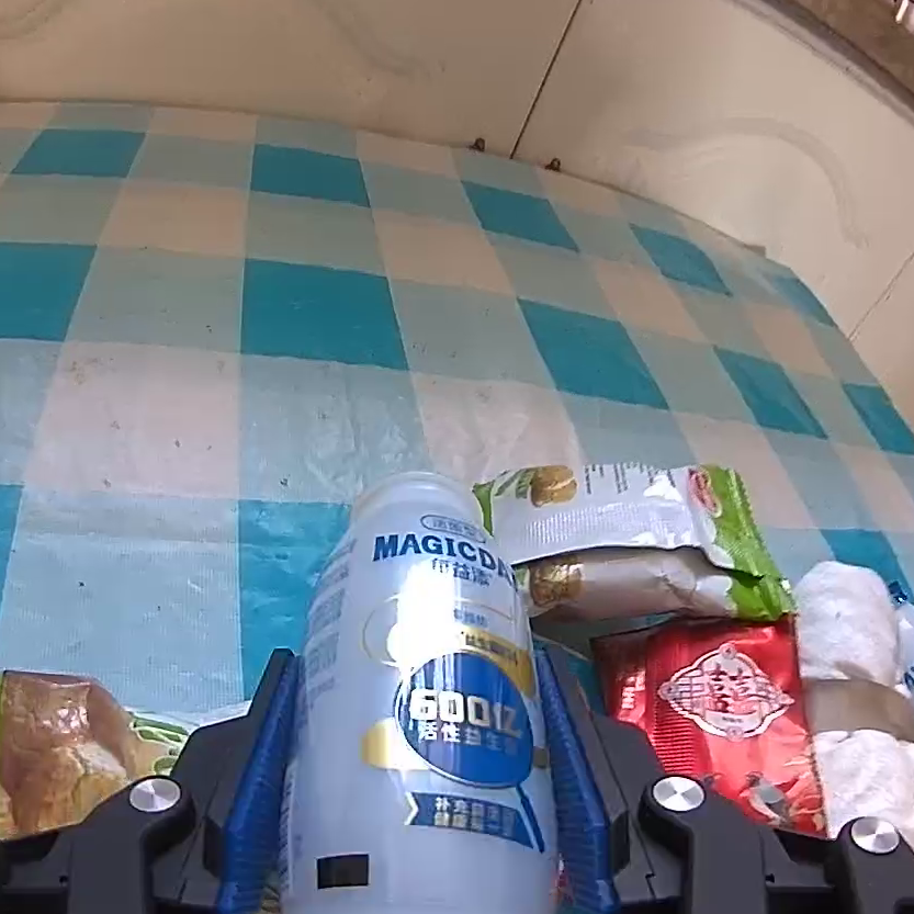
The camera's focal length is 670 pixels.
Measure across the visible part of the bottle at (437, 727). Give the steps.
Actual span ≈ 3.7 cm
Opposite edges: (297, 724), (543, 730)
Span in pixels = √((543 - 297)² + (730 - 724)²) = 246 px
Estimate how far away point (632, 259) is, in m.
0.340
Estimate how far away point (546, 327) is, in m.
0.264
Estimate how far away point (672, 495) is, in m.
0.158
